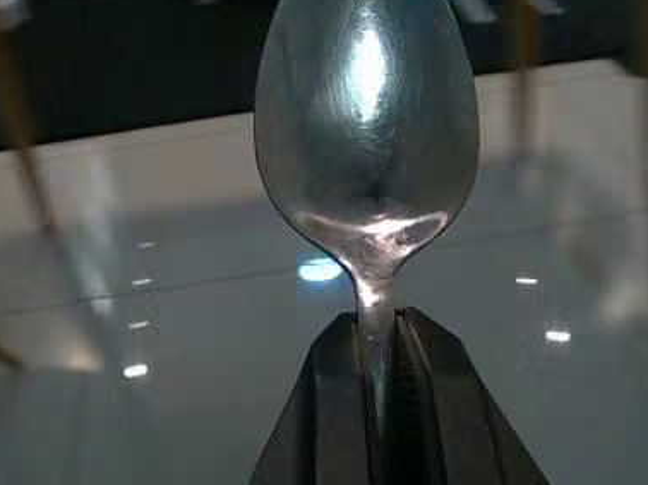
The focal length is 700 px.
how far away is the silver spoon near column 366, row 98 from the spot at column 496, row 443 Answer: 6.3 centimeters
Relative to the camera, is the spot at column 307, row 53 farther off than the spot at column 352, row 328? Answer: Yes
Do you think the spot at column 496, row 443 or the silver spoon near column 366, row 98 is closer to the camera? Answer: The spot at column 496, row 443
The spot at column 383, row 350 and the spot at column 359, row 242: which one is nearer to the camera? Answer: The spot at column 383, row 350
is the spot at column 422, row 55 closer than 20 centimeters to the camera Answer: Yes
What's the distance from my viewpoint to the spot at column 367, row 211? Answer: 12.2 centimeters
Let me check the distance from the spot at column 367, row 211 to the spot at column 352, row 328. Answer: 2.8 centimeters
